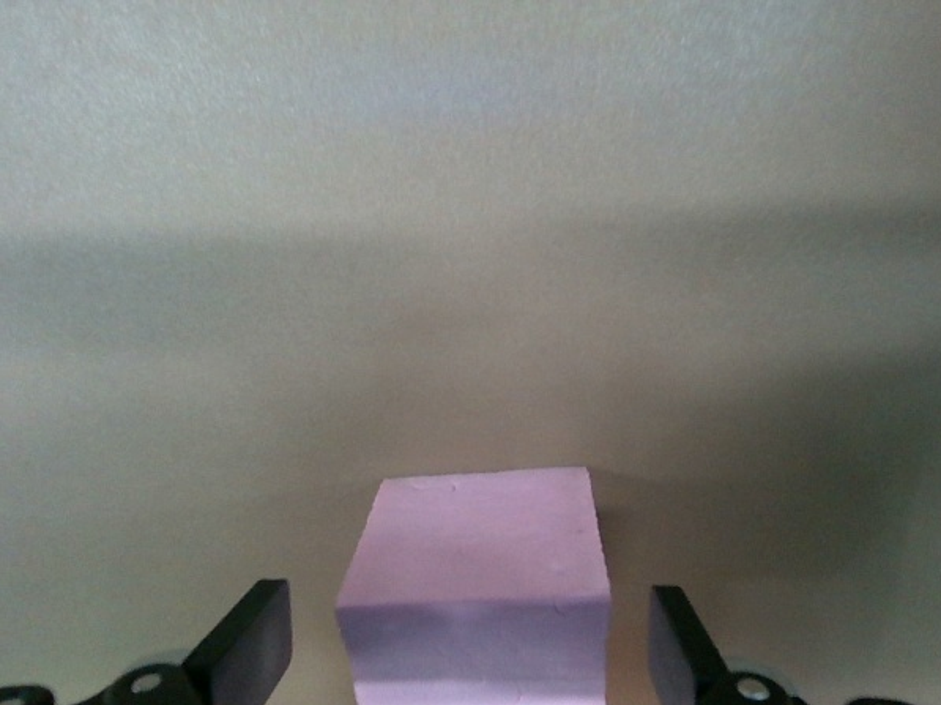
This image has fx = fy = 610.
camera range to the pale pink block at (473, 615) - 13.5 cm.
jaw alignment to the pale pink block at (473, 615) - Right by 0.2 cm / up by 1.4 cm.
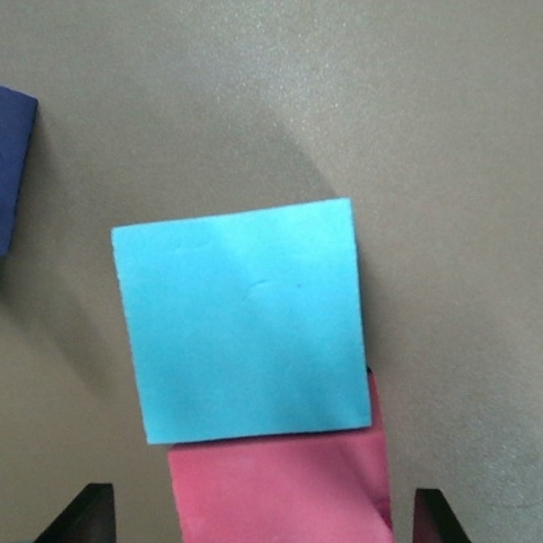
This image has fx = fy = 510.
camera range to the pink foam cube at (283, 534) - 14.2 cm.
jaw alignment to the light blue foam cube at (241, 324) - Left by 0.4 cm / up by 6.4 cm.
